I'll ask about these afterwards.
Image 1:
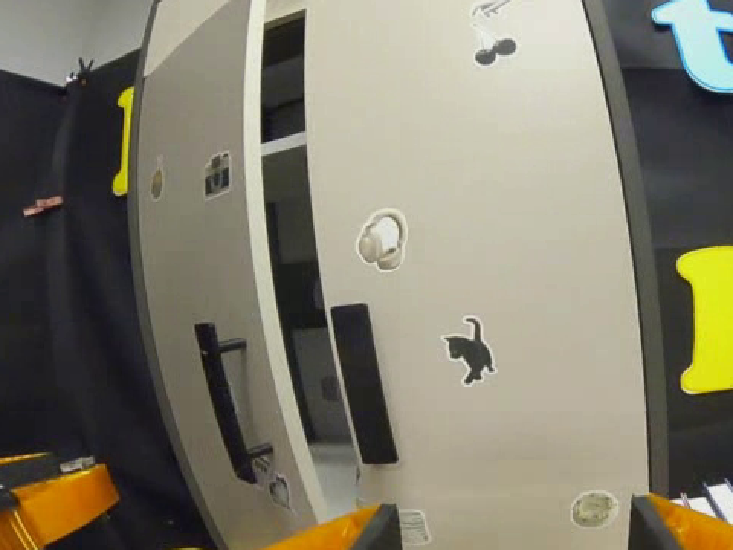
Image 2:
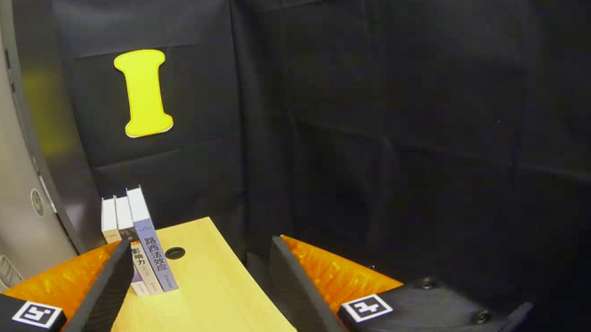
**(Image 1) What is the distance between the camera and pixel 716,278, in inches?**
That's 29.1 inches.

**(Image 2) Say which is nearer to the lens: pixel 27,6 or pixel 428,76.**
Pixel 27,6 is nearer.

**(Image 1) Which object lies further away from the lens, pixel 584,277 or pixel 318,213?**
Pixel 318,213 sits farther back.

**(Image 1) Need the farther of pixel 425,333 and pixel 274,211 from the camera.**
Pixel 274,211 is the more distant one.

